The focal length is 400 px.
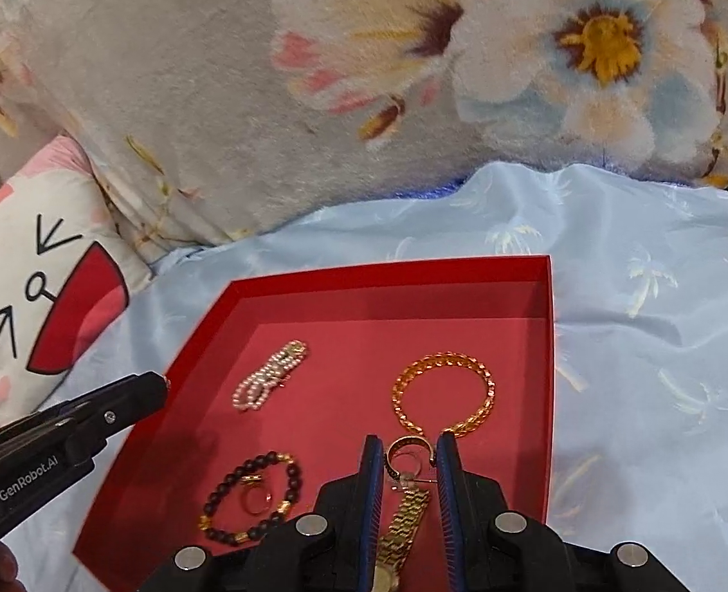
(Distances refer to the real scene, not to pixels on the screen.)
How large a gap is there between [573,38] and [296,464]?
34.6 centimetres

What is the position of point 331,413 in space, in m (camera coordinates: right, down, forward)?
(-0.021, 0.072, 0.238)

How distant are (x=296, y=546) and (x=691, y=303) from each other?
9.72 inches

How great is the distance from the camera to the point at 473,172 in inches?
13.86

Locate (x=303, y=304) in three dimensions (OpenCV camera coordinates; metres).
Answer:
(-0.047, 0.006, 0.305)

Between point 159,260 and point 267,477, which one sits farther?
point 159,260

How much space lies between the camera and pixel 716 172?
24.4 cm

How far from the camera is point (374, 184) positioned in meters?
0.393

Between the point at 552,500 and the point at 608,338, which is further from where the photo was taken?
the point at 608,338

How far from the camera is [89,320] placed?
1.423ft

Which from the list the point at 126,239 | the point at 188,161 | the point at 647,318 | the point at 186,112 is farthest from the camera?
the point at 126,239

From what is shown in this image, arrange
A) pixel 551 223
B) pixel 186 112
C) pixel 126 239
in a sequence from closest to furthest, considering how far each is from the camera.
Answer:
pixel 551 223 → pixel 186 112 → pixel 126 239

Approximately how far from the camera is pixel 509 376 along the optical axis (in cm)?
21.2

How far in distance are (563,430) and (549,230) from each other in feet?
0.479

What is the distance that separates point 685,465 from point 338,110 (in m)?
0.365

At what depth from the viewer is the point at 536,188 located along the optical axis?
28.2cm

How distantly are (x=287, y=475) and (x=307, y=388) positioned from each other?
0.217 ft

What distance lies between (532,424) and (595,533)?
0.220 ft

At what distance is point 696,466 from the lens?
0.126 m

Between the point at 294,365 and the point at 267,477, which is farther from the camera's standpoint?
the point at 294,365

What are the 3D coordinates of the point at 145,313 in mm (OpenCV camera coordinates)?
(-253, 12, 411)

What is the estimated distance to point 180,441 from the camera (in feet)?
0.821

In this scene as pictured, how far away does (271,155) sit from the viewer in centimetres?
39.2
